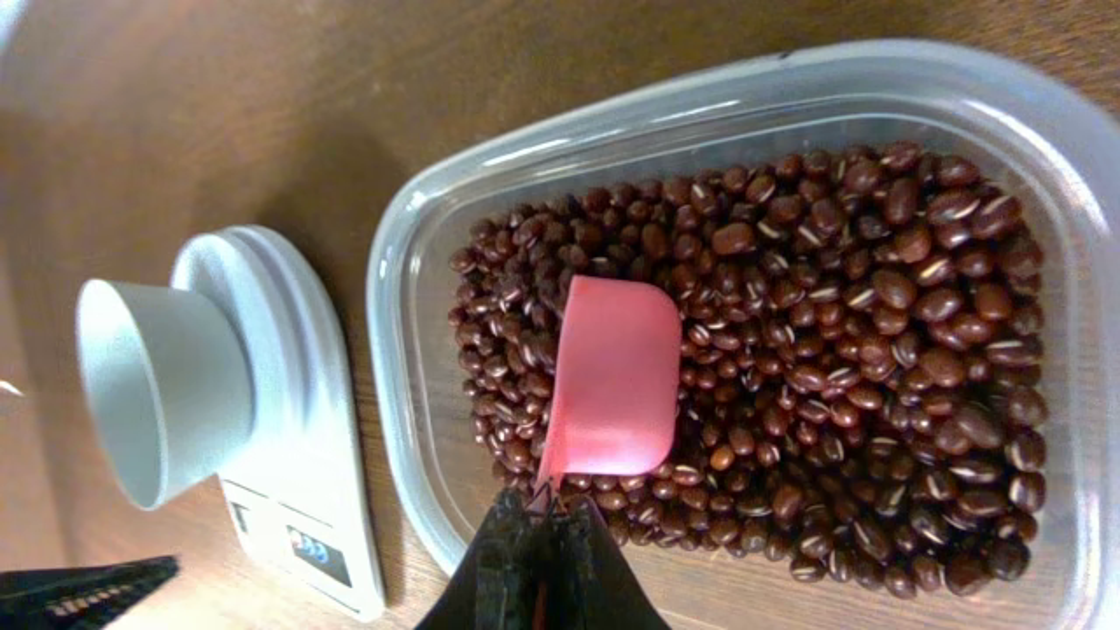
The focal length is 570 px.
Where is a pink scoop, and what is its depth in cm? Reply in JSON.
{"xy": [608, 438], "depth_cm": 11.3}
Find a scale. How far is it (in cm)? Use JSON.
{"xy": [293, 480], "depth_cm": 31.7}
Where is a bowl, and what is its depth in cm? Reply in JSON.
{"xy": [868, 93], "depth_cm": 8.2}
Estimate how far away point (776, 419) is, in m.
0.126
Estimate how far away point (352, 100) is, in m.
0.276
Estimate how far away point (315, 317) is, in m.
0.286
